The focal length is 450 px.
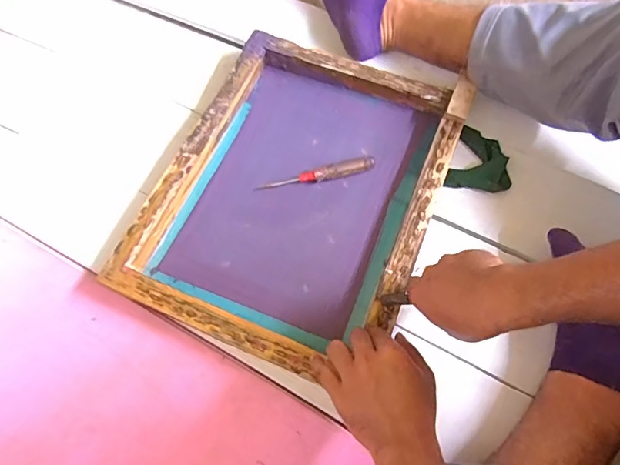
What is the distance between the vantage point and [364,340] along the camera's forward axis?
47.0cm

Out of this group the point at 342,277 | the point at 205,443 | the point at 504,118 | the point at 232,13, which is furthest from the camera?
the point at 232,13

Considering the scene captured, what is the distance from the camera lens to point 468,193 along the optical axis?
0.630m

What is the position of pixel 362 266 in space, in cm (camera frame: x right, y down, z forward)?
(7.0, 4.6, 60.7)

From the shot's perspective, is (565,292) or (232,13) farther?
(232,13)

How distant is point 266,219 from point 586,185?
1.462ft

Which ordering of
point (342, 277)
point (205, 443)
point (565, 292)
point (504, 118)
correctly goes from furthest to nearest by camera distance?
point (504, 118)
point (342, 277)
point (205, 443)
point (565, 292)

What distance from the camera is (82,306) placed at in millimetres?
586

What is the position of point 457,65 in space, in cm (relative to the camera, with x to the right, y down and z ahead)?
(22.1, -25.1, 68.1)

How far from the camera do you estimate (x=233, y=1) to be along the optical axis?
2.604 feet

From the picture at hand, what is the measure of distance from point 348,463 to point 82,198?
0.504 metres

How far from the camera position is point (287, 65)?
0.709 m

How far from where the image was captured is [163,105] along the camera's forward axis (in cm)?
72.7

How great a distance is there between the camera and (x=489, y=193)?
0.629 m

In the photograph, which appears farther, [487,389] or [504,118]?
[504,118]

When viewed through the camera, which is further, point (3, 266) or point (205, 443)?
point (3, 266)

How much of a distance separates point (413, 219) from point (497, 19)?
11.28 inches

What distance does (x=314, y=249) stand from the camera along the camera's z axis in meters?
0.612

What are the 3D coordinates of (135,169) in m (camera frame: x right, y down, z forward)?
(-0.260, -0.094, 0.677)

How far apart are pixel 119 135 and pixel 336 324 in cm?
44.1

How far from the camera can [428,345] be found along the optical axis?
554mm

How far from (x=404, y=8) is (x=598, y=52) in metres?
0.277

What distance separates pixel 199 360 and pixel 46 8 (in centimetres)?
68.3
